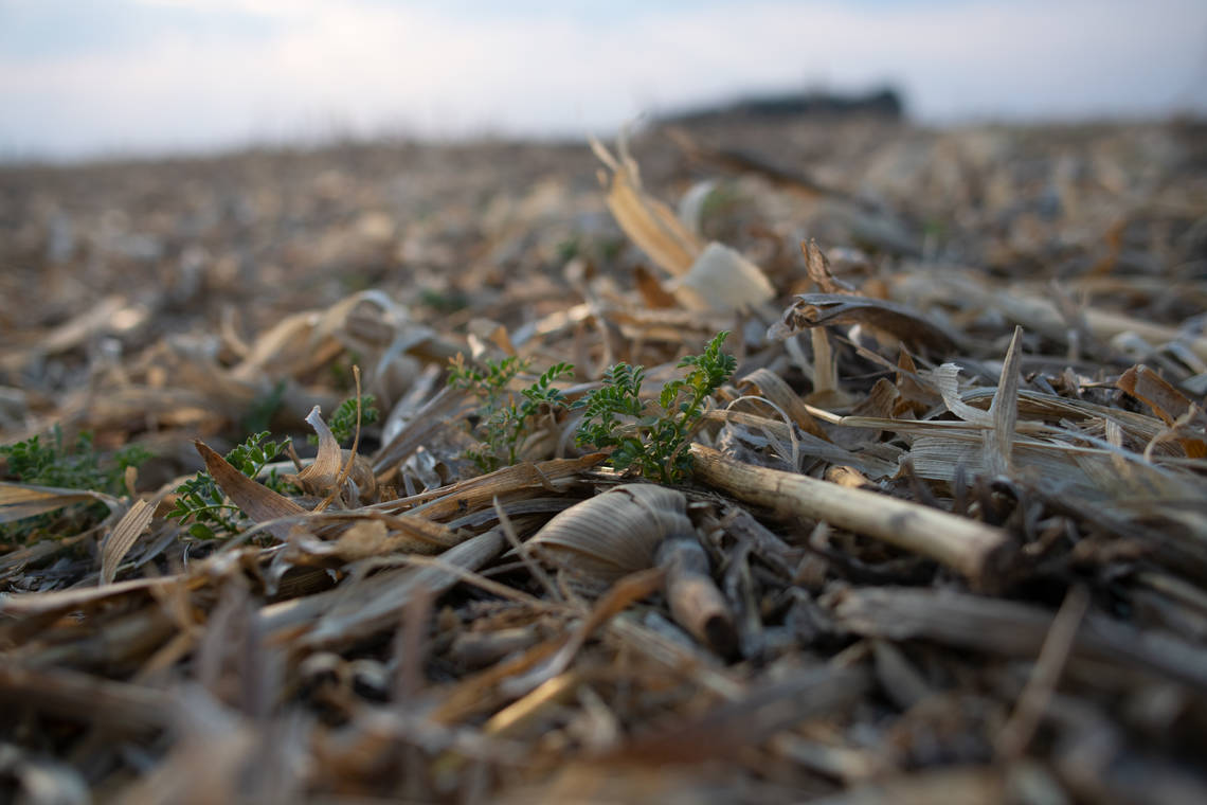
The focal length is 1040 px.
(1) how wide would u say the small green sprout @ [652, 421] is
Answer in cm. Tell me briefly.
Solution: Roughly 8.5 cm.
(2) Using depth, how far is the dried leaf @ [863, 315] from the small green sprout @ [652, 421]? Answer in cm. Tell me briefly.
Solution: Around 17.1 cm, point to point.
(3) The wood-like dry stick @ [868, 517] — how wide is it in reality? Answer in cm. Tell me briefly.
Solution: Something like 1.7 cm.
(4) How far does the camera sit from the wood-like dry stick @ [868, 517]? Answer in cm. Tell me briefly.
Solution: Around 42.2 cm.
